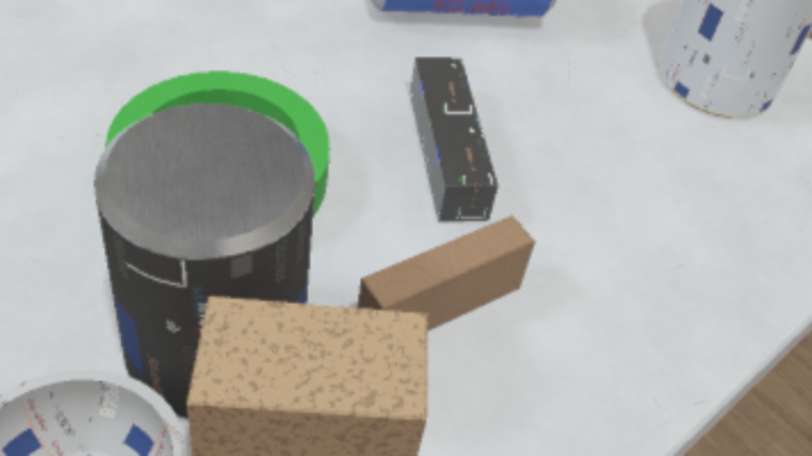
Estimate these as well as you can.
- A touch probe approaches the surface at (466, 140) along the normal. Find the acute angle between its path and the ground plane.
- Approximately 90 deg
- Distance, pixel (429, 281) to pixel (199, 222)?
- Approximately 12 centimetres
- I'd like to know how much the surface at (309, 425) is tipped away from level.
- Approximately 90 deg
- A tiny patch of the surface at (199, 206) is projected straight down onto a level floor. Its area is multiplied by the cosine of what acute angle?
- Approximately 0 deg
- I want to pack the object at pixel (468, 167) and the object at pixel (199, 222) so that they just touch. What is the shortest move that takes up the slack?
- Approximately 9 centimetres
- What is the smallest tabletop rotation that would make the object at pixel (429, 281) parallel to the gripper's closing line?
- Approximately 34 deg
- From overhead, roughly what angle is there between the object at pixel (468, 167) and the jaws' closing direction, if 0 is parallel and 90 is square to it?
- Approximately 80 deg
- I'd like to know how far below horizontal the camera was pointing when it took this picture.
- Approximately 48 deg
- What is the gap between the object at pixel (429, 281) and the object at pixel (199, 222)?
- Approximately 2 centimetres
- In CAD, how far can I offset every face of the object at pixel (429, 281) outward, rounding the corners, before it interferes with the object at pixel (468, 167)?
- Approximately 3 centimetres
